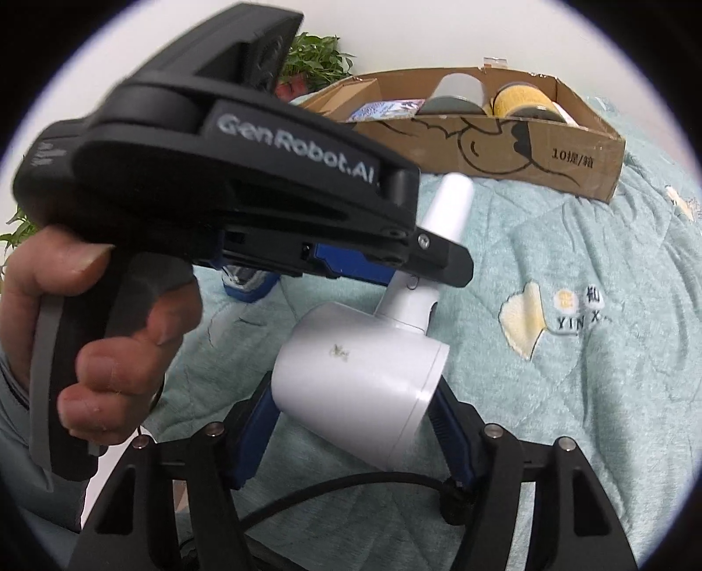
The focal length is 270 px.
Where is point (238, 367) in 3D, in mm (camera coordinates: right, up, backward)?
(-72, -41, -157)

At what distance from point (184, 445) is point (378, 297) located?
0.130 meters

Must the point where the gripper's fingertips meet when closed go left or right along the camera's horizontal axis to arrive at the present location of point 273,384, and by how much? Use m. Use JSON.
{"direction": "left", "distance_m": 0.032}

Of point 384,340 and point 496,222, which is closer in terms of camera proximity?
point 384,340

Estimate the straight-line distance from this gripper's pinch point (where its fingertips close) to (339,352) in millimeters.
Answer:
41

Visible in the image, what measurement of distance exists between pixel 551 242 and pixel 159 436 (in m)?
0.310

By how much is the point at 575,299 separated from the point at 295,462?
0.175 m

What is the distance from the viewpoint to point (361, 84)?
14.39 inches

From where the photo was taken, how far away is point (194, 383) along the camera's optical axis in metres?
0.158

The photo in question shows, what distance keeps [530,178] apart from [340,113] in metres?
0.261

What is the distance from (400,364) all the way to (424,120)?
0.216m

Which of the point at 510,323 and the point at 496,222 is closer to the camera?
the point at 510,323

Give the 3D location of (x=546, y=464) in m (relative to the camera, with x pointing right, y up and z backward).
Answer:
(0.061, -0.051, -0.057)

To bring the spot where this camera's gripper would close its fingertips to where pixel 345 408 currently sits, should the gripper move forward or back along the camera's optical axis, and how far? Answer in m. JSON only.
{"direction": "back", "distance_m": 0.042}

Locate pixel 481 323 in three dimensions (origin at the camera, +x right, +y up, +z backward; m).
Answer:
(0.068, -0.011, -0.131)

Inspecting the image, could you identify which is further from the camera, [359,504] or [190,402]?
[190,402]

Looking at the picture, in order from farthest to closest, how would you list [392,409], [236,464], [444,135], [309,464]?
[444,135] > [309,464] > [392,409] > [236,464]

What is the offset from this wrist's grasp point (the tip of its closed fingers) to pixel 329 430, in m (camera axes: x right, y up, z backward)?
(-0.010, -0.010, 0.039)

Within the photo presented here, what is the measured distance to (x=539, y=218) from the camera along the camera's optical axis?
0.545 ft

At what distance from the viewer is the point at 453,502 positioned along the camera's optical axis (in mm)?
79

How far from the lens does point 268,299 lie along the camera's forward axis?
0.186 meters

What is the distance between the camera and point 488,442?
0.068m

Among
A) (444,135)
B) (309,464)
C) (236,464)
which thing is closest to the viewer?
(236,464)

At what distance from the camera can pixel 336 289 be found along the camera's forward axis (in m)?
0.176

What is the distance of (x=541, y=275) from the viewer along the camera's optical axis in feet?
0.440

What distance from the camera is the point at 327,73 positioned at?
727 mm

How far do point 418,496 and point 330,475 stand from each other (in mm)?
41
